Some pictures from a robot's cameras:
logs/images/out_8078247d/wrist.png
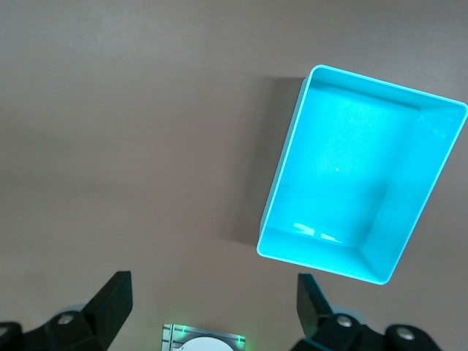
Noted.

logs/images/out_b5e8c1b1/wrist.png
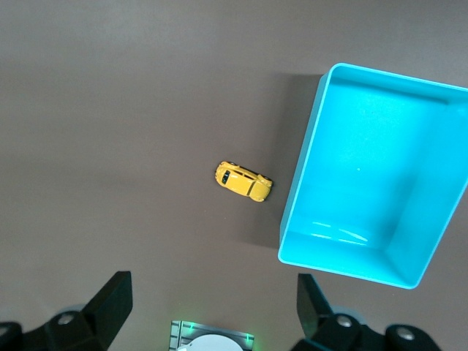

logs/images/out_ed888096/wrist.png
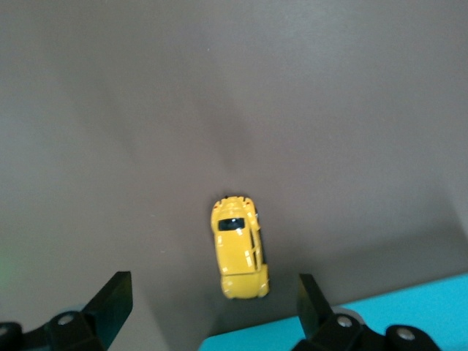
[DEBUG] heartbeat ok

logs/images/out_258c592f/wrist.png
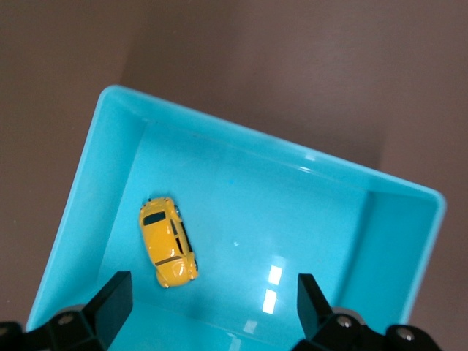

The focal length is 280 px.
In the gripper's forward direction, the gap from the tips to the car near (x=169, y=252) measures 146mm.
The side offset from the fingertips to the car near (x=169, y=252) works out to 61mm left.
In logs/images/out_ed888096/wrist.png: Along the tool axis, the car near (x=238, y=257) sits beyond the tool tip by 97mm.
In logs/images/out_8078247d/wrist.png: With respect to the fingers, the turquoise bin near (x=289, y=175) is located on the right.
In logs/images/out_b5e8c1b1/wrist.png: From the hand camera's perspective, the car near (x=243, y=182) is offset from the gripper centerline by 9mm up.
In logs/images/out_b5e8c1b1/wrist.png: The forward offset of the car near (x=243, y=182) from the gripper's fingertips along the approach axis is 348mm.
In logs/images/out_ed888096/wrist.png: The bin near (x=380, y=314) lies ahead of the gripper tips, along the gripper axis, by 73mm.
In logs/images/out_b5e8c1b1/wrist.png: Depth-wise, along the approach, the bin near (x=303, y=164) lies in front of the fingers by 261mm.
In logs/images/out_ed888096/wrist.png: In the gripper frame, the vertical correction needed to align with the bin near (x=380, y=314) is 70mm down.
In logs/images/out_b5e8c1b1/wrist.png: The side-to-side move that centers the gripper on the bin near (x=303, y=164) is 114mm right.
